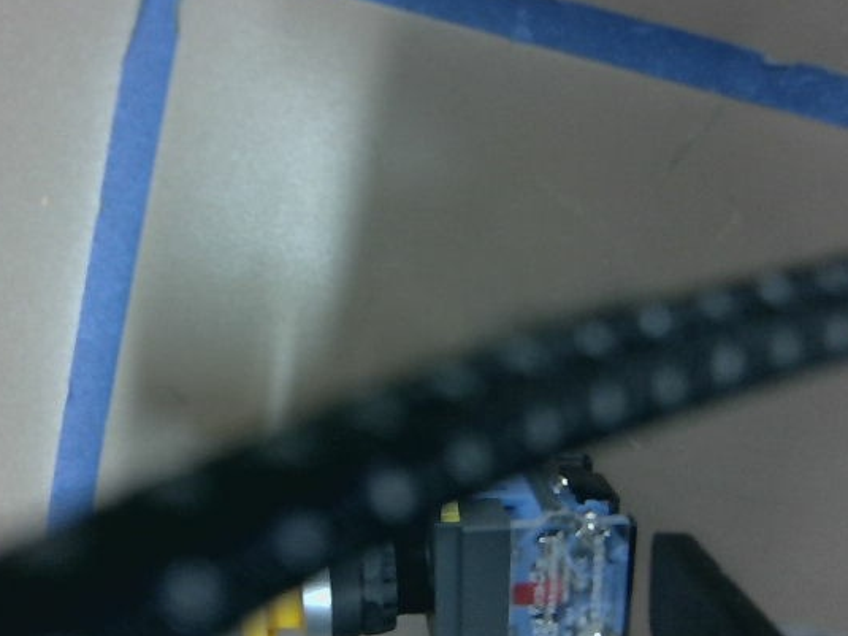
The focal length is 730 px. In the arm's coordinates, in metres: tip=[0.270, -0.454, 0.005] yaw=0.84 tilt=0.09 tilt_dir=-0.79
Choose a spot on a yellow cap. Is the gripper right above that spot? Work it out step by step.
Yellow cap: at (282, 616)
Where the gripper would land: (419, 553)
Gap right in the picture ≈ -0.030 m
Gap up in the picture ≈ -0.010 m
Picture right, in the arm's axes = (cos(yaw), sin(yaw)) = (cos(0.84), sin(0.84)) = (0.667, 0.745)
Picture up, in the arm's axes = (-sin(yaw), cos(yaw)) = (-0.745, 0.667)
Move = gap right * picture right + gap up * picture up = -0.030 * (0.667, 0.745) + (-0.010) * (-0.745, 0.667) = (-0.013, -0.029) m
New position = tip + move = (0.270, -0.454) + (-0.013, -0.029) = (0.257, -0.483) m
Distance to move = sqrt((-0.013)^2 + (-0.029)^2) = 0.032 m
Lined up (within 0.02 m)? 0.032 >= 0.02, so no
